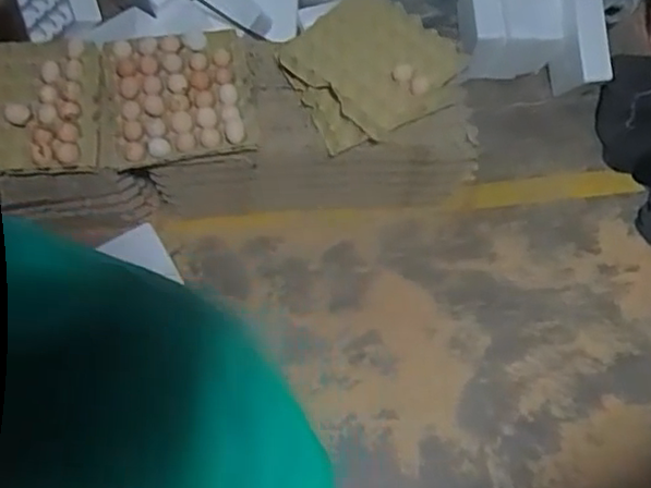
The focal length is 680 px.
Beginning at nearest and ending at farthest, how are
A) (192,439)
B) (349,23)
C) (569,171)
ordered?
(192,439), (349,23), (569,171)

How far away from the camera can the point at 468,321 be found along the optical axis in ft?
5.382

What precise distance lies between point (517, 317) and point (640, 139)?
585mm

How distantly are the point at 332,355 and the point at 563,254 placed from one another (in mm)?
638

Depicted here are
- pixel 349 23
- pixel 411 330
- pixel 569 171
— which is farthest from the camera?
pixel 569 171

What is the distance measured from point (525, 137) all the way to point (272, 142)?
72.5cm

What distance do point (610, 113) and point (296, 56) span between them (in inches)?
35.27

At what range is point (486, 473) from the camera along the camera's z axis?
59.67 inches

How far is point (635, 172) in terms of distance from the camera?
1767 millimetres

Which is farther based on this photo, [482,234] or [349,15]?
[482,234]

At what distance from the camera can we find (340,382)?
154.0 cm

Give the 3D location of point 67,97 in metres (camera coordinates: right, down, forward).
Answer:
(-0.550, -0.312, 1.456)

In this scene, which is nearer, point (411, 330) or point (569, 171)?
point (411, 330)

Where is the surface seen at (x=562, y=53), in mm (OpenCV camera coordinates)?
(597, -480, 1727)

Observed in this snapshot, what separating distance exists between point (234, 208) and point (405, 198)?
416 millimetres

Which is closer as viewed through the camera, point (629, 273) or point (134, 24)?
point (629, 273)

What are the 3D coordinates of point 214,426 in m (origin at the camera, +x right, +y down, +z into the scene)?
(-0.042, 0.069, 0.258)

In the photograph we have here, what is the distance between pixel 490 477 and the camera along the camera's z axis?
4.962 feet

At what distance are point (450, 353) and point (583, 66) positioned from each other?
0.806m

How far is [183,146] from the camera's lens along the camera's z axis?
1.413 m

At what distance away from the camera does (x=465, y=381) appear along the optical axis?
1573mm

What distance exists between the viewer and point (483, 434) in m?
1.537

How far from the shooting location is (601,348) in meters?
1.604
